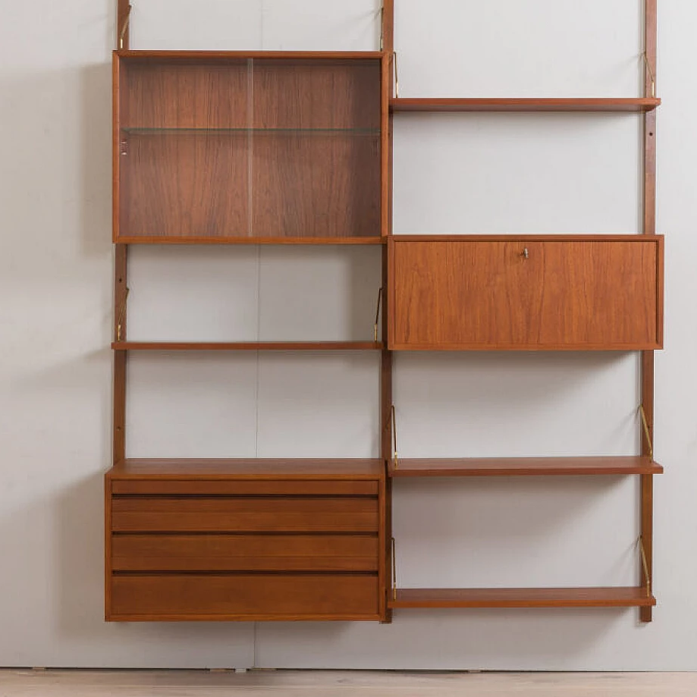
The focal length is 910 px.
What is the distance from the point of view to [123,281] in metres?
2.72

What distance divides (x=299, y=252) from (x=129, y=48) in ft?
2.54

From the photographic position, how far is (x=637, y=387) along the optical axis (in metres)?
2.70

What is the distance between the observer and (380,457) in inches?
108

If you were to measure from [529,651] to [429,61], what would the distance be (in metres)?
1.79

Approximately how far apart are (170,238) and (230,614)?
1.05 meters

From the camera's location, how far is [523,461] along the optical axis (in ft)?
8.66

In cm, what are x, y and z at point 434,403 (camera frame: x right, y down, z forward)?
(26, 16, 272)

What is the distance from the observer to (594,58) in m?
2.66

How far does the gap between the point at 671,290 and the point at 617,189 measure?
34 cm

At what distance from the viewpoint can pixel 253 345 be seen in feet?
8.55

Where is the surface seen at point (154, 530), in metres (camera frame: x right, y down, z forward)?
(-0.53, 0.50, 2.50)

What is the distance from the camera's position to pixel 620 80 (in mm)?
2654

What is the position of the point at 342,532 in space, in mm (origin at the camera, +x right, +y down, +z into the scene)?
(-16, 505, 2493)

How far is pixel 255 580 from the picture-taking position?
2.49 meters

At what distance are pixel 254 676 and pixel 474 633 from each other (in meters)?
0.67

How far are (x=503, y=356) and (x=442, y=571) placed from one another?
2.21ft

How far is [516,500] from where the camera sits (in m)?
2.72
